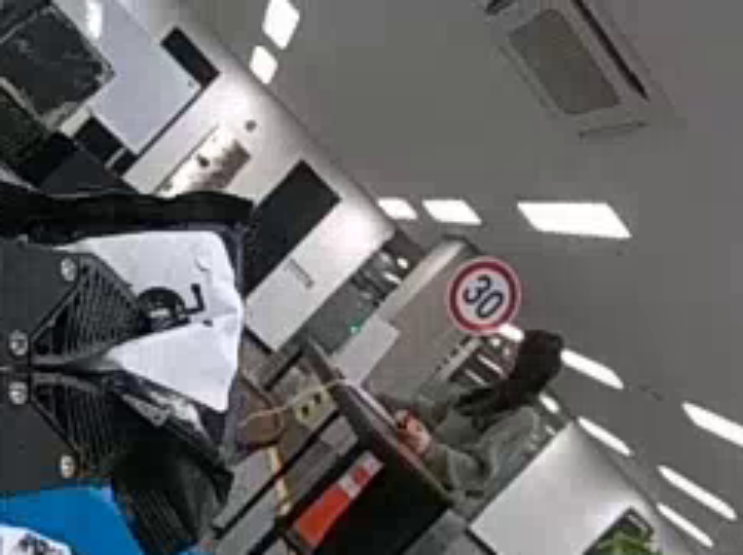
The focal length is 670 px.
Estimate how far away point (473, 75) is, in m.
3.90
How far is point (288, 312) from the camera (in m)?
7.70
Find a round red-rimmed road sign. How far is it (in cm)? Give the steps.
Location: (482, 288)
Edges: (484, 257), (484, 334)
Span in the image = 334 - 257 = 77 px
Real span ~ 47.3 cm
Distance from the camera = focal length * real span / span in the image = 670 * 47.3 / 77 = 411.6 cm
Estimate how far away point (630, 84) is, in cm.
287.5
